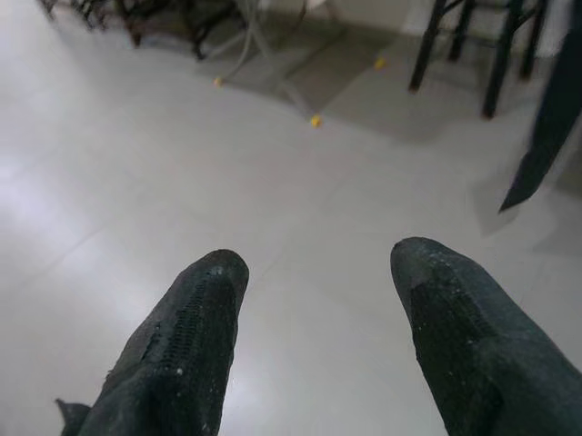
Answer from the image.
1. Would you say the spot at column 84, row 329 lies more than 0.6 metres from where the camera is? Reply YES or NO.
YES
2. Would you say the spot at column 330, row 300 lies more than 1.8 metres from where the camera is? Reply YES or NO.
NO
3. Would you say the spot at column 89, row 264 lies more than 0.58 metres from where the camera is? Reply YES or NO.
YES
